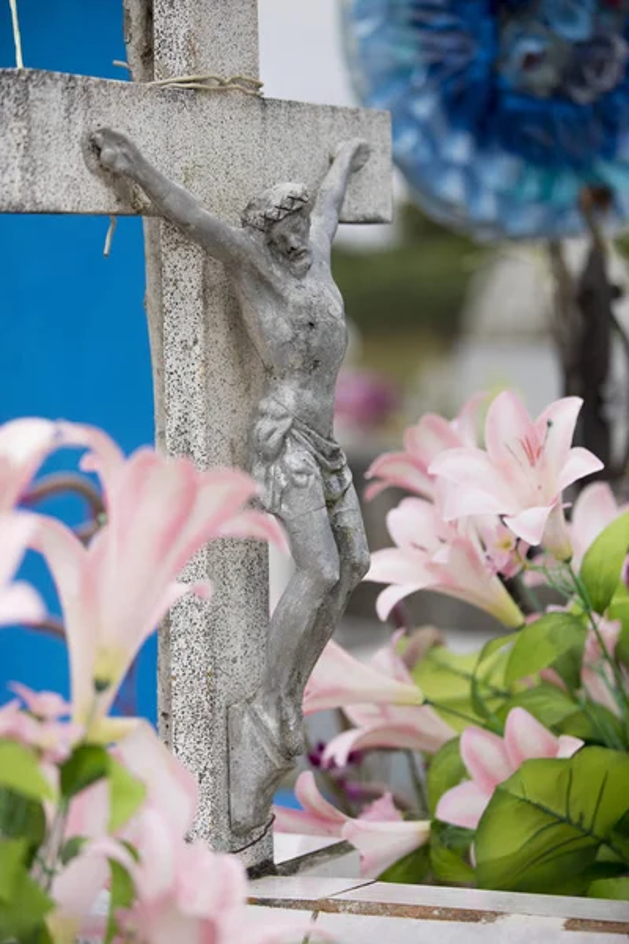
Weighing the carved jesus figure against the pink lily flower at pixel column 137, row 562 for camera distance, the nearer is the pink lily flower.
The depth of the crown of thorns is 176 cm.
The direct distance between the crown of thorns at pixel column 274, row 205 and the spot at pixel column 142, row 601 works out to 60 cm.
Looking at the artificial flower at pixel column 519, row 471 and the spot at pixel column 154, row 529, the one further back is the artificial flower at pixel column 519, row 471.
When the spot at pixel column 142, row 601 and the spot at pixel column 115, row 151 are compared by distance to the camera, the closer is the spot at pixel column 142, row 601.
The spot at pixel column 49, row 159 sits 167 cm from the camera.
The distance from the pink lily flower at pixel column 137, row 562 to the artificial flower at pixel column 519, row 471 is 59 cm.
